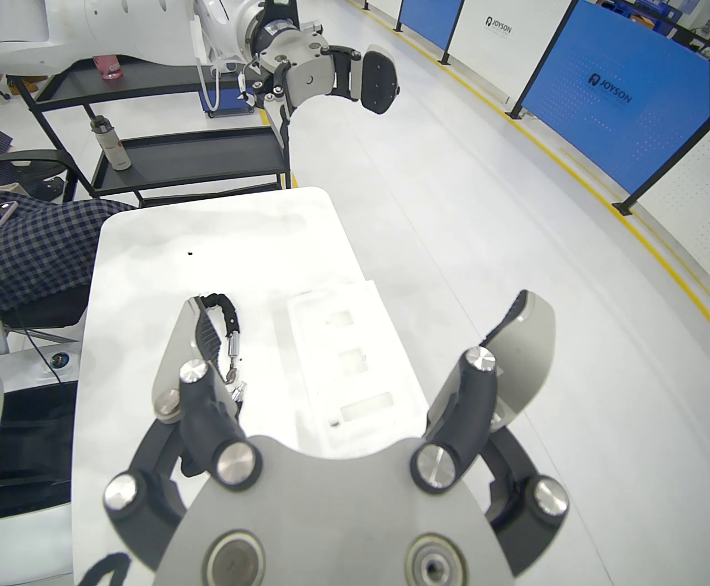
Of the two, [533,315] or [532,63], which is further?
[532,63]

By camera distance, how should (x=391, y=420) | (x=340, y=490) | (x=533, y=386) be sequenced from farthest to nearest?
(x=391, y=420), (x=533, y=386), (x=340, y=490)

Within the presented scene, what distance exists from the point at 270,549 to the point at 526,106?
3.676 m

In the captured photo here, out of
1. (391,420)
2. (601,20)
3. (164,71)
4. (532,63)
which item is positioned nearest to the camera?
(391,420)

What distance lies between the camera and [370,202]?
1.687m

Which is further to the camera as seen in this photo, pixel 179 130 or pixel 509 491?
pixel 179 130

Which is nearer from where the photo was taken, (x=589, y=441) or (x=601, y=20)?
(x=589, y=441)

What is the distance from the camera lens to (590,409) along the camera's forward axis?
3.635 ft

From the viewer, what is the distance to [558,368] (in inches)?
47.55

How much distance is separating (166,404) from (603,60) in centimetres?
330.9

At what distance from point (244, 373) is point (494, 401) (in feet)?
1.682

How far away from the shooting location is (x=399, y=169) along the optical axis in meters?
1.926

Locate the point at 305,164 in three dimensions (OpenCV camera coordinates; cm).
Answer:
(-28.2, -79.7, 182.4)

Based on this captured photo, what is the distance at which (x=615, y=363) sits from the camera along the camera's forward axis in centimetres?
125.2

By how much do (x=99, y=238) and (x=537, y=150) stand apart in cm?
324.6

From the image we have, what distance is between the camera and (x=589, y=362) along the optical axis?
1.242 meters

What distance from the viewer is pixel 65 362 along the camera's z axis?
2.221 feet

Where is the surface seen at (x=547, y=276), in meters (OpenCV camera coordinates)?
(1.211, -0.016, 1.528)

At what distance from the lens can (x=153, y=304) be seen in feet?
1.802

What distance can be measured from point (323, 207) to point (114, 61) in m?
0.929

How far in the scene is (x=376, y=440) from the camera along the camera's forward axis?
17.25 inches

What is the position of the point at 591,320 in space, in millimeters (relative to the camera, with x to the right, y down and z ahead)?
(1380, 232, 1386)

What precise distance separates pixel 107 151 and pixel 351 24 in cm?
455.4
